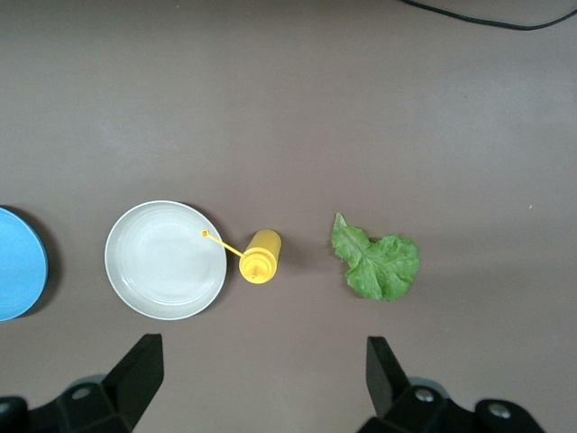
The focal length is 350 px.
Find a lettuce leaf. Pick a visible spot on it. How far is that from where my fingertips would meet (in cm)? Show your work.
Where the fingertips would meet: at (267, 345), depth ≈ 16.4 cm
Lettuce leaf: at (379, 262), depth ≈ 56.5 cm
Ahead = object depth - fingertip depth = 56.5 - 16.4 = 40.1 cm
Right of the fingertips ≈ 15.4 cm
Down from the fingertips ≈ 1.3 cm
Total distance = sqrt(ahead^2 + right^2 + down^2) = sqrt(40.1^2 + 15.4^2 + 1.3^2) = 43.0 cm
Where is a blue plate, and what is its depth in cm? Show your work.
Location: (13, 262)
Edges: (24, 220), (24, 313)
Size in the image = 313 - 220 = 93 px
True size ≈ 15.6 cm
Depth = focal length * true size / size in the image = 350 * 15.6 / 93 = 58.7 cm
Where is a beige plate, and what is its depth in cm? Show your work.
Location: (165, 260)
Edges: (105, 260), (226, 260)
Size in the image = 226 - 105 = 121 px
True size ≈ 19.7 cm
Depth = focal length * true size / size in the image = 350 * 19.7 / 121 = 57.0 cm
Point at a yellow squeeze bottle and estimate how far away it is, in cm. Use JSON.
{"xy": [260, 256], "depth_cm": 43.2}
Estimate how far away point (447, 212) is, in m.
0.566
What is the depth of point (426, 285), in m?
0.584
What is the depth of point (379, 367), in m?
0.126
